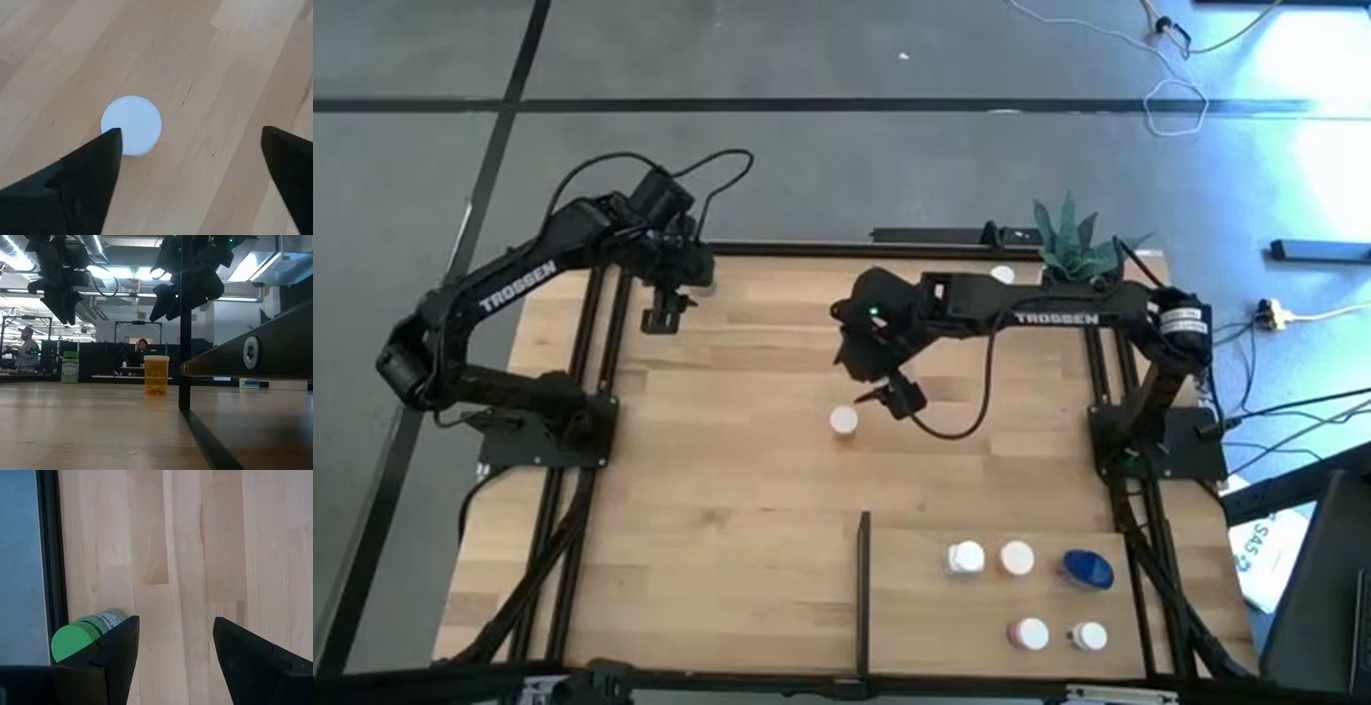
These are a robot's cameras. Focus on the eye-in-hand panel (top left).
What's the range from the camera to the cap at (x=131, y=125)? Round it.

The cap at (x=131, y=125) sits about 18 cm away.

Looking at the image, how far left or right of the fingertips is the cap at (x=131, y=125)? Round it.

My estimate is 4 cm to the left.

